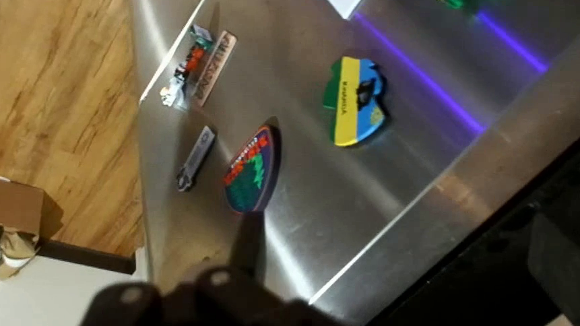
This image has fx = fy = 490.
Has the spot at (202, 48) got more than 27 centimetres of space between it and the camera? Yes
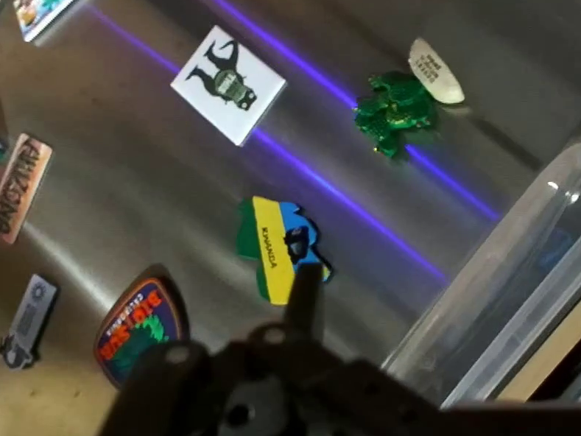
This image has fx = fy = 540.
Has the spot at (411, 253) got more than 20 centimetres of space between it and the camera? Yes
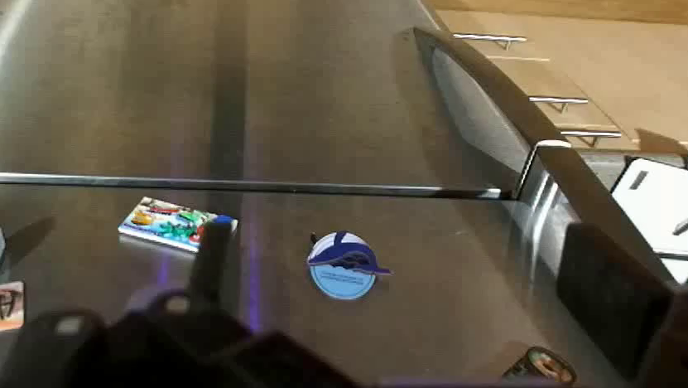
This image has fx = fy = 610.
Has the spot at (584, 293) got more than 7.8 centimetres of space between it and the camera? Yes
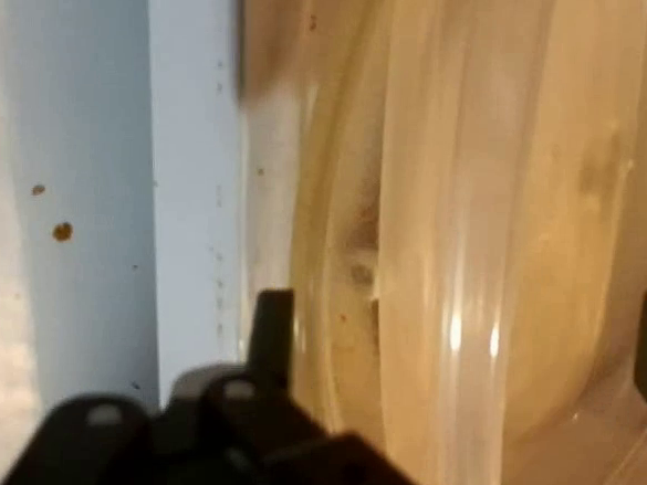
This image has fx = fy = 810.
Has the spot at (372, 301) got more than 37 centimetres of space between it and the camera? No
